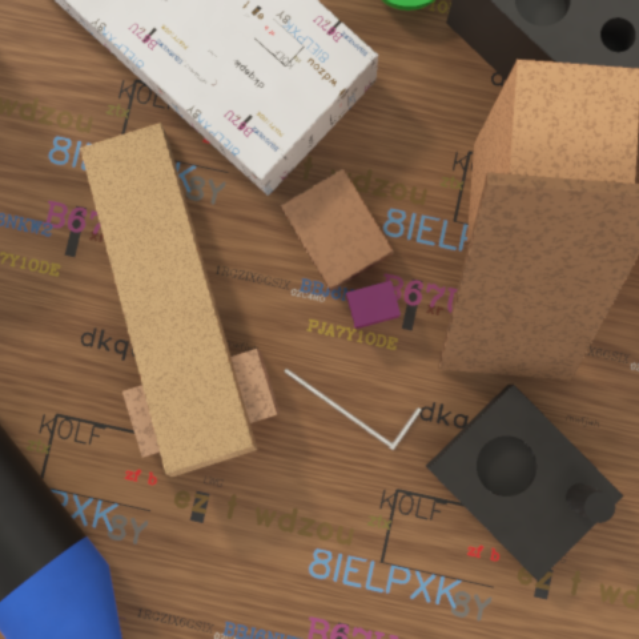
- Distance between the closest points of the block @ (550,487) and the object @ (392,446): 2 centimeters
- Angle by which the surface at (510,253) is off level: 66 degrees
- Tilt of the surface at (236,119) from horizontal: 0 degrees
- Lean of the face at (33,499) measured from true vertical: 29 degrees
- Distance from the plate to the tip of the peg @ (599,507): 5 centimeters
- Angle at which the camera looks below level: 86 degrees
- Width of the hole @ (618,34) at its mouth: 2 centimeters
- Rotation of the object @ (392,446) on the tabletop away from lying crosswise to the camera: 35 degrees
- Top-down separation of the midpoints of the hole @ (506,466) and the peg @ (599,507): 5 centimeters
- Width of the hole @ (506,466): 3 centimeters
